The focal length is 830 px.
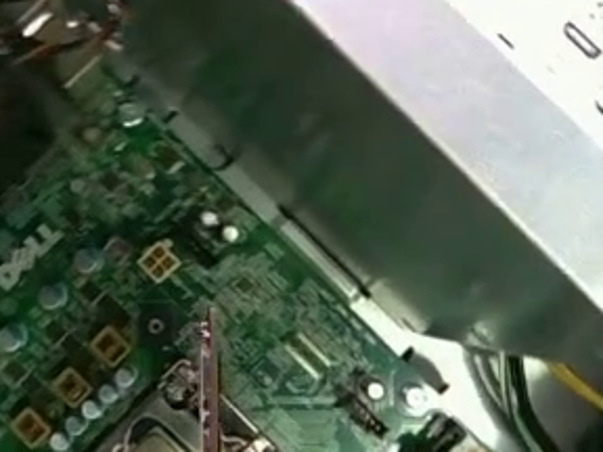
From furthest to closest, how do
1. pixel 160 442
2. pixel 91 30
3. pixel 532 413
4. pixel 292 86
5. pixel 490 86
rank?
pixel 532 413, pixel 160 442, pixel 91 30, pixel 292 86, pixel 490 86

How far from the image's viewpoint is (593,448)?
0.303m

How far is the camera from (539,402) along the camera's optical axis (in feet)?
0.986

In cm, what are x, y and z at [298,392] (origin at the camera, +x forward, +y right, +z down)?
(27.6, -0.2, 5.5)

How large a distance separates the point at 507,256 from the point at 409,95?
0.121ft

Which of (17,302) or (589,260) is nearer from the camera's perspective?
(589,260)

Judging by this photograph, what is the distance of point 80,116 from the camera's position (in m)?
0.269

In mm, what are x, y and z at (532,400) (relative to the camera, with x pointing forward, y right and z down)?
(300, 78, 61)

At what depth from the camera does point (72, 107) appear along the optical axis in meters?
0.268

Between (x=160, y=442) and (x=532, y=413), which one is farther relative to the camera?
(x=532, y=413)

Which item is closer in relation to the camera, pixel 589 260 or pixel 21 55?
pixel 589 260

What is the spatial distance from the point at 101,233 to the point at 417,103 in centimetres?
15.5

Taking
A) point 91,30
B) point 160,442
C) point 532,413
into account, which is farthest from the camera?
point 532,413

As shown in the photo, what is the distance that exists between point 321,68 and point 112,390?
14.8 centimetres

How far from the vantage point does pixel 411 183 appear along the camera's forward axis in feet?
0.542

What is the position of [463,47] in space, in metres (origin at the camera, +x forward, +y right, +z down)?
(0.142, 0.026, -0.029)

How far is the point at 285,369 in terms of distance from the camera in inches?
10.86

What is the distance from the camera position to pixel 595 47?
14.6cm

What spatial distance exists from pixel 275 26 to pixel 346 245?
0.115 m

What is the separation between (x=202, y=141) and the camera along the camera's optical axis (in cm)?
28.2

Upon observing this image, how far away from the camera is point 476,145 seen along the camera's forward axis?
0.142 meters

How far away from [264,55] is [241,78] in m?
0.026

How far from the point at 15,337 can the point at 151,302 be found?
0.046 metres
